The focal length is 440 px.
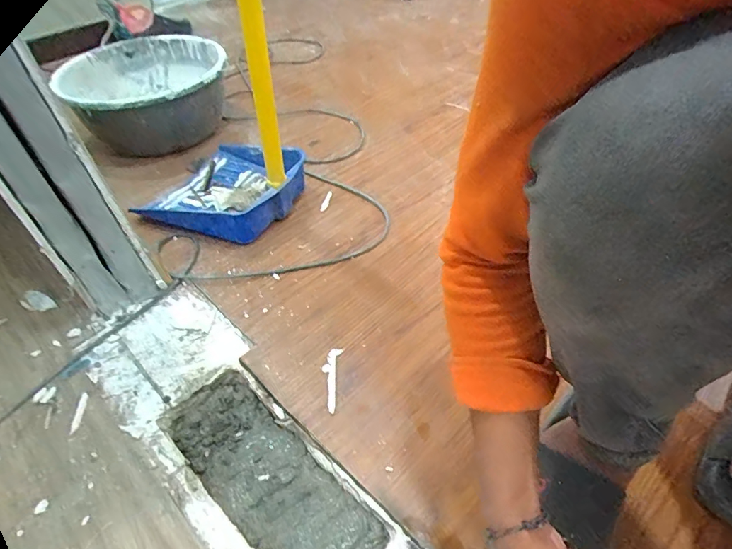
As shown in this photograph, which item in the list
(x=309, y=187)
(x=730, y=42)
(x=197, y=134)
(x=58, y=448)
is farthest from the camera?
(x=197, y=134)

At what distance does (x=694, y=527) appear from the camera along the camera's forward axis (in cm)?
47.2

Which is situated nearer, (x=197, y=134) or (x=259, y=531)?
(x=259, y=531)

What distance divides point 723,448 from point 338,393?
0.452 metres

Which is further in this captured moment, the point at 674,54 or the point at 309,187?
the point at 309,187

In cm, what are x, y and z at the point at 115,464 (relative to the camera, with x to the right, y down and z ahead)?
(-31.4, 23.8, 55.2)

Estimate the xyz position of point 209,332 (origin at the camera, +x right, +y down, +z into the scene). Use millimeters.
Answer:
(-243, 91, 684)

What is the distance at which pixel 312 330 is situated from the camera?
67.3 centimetres

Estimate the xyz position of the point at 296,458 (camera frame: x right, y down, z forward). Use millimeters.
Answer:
(-89, 237, 565)

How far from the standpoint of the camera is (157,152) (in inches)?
45.11

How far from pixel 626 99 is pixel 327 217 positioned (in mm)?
703

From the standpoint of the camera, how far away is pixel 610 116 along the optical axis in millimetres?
180

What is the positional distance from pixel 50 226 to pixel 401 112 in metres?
0.829

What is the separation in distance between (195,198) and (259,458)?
1.795 ft

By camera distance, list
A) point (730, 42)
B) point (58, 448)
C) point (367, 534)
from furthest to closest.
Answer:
1. point (58, 448)
2. point (367, 534)
3. point (730, 42)

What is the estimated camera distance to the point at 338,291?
723mm

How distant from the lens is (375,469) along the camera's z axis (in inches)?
20.81

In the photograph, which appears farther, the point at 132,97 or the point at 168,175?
the point at 132,97

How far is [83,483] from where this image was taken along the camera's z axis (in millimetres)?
535

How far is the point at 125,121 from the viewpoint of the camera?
94.4 cm

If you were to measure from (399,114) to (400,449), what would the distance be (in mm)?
861

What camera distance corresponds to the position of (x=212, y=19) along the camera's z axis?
1.667 m

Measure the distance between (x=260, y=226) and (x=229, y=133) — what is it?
1.443 ft
